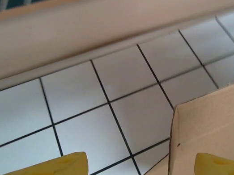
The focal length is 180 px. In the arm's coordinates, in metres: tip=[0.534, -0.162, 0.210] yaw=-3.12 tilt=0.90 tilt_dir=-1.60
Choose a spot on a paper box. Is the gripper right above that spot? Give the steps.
Paper box: at (229, 118)
Where the gripper would land: (132, 173)
Offset right in the picture ≈ 0.070 m
Offset up in the picture ≈ 0.034 m
Picture right, in the arm's axes = (cos(yaw), sin(yaw)) = (cos(-3.12), sin(-3.12)) = (-1.000, -0.022)
Picture up, in the arm's axes = (-sin(yaw), cos(yaw)) = (0.022, -1.000)
Move = offset right × picture right + offset up × picture up = 0.070 × (-1.000, -0.022) + 0.034 × (0.022, -1.000) = (-0.069, -0.036) m
New position = tip + move = (0.534, -0.162) + (-0.069, -0.036) = (0.465, -0.198) m
Distance to move = √((-0.069)² + (-0.036)²) = 0.078 m
Lined up (within 0.02 m)? 0.078 ≥ 0.02, so no
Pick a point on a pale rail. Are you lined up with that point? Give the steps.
Pale rail: at (130, 24)
Where the gripper would land: (132, 173)
Offset right in the picture ≈ -0.007 m
Offset up in the picture ≈ 0.275 m
Picture right, in the arm's axes = (cos(yaw), sin(yaw)) = (cos(-3.12), sin(-3.12)) = (-1.000, -0.022)
Picture up, in the arm's axes = (-sin(yaw), cos(yaw)) = (0.022, -1.000)
Move = offset right × picture right + offset up × picture up = -0.007 × (-1.000, -0.022) + 0.275 × (0.022, -1.000) = (0.013, -0.275) m
New position = tip + move = (0.534, -0.162) + (0.013, -0.275) = (0.547, -0.437) m
Distance to move = √(0.013² + (-0.275)²) = 0.275 m
Lined up (within 0.02 m)? 0.275 ≥ 0.02, so no
